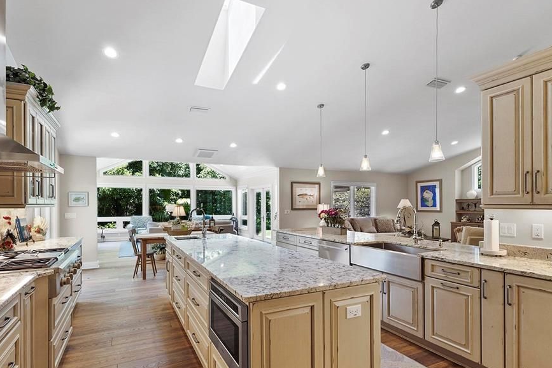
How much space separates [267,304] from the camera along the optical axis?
1.44 m

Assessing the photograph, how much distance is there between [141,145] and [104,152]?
0.85 m

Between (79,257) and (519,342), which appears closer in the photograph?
(519,342)

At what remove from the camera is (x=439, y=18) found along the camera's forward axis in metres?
2.85

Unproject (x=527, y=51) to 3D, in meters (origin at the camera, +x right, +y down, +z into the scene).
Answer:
(3.03, -1.59, 3.69)

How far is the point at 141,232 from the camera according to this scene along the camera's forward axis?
794cm

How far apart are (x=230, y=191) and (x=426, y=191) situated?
281 inches

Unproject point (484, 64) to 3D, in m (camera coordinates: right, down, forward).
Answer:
(2.67, -1.53, 3.89)

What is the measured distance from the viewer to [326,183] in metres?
8.24

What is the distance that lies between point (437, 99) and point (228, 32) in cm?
336

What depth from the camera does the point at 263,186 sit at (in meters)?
8.98

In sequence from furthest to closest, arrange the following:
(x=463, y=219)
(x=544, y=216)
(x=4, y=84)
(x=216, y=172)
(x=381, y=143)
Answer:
(x=216, y=172), (x=463, y=219), (x=381, y=143), (x=544, y=216), (x=4, y=84)

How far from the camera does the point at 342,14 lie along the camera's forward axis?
266 cm

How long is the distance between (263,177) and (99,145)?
4814 millimetres

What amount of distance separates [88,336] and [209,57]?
3460 millimetres

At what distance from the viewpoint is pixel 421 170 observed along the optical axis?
903 cm

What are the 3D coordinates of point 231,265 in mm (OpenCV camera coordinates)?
(-332, 601, 2053)

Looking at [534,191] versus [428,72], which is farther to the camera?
[428,72]

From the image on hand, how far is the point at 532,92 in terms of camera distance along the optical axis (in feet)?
7.27

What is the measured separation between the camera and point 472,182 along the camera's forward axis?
801 centimetres

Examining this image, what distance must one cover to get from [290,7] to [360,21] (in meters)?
0.73

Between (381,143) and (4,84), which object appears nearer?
(4,84)

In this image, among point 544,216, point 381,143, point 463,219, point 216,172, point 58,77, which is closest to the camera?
point 544,216
